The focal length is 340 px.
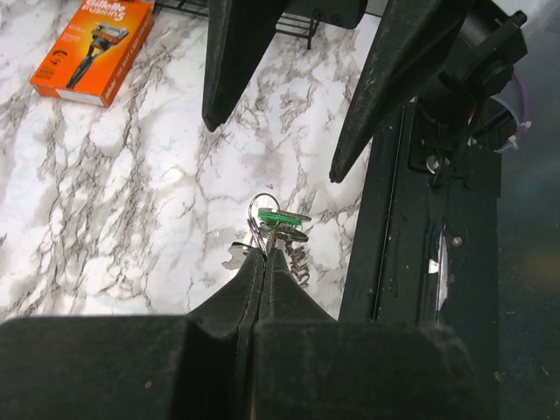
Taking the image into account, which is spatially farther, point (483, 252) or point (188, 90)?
point (188, 90)

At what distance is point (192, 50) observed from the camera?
0.50 metres

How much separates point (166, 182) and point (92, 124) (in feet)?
0.45

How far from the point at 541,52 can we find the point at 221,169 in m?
0.51

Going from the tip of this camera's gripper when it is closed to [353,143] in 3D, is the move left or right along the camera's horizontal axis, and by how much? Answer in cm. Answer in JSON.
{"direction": "right", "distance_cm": 3.2}

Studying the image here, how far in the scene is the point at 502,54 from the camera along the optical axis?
32.4 centimetres

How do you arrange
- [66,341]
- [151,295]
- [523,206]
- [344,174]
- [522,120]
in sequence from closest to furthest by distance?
[66,341] → [344,174] → [151,295] → [523,206] → [522,120]

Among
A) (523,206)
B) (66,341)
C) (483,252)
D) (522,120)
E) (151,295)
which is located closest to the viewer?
(66,341)

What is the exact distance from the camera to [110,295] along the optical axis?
354 millimetres

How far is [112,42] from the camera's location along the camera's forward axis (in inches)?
18.63

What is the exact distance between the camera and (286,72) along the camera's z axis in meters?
0.49

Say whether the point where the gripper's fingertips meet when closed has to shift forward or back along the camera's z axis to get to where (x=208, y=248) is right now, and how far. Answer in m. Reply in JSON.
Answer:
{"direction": "forward", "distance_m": 0.229}

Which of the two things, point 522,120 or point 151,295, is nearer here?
point 151,295

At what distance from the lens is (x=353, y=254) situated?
382 millimetres

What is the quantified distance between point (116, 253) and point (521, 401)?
0.43 metres

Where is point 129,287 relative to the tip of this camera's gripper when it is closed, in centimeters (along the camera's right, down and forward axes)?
(-15.5, 5.8, 20.9)

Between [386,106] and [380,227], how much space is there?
0.912ft

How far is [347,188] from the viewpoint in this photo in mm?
413

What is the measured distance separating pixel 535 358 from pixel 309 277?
238mm

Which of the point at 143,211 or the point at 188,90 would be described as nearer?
the point at 143,211

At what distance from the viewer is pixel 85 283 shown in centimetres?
35.8

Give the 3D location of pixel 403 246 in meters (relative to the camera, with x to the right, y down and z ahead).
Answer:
(0.137, 0.036, 0.386)

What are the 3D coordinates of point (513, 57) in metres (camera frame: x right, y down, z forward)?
(0.226, -0.154, 0.332)

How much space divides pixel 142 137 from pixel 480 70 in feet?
1.28

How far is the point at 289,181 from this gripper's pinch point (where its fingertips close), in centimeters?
27.2

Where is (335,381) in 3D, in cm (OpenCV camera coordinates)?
(0.5, 1.5, 3.0)

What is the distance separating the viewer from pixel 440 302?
0.36 metres
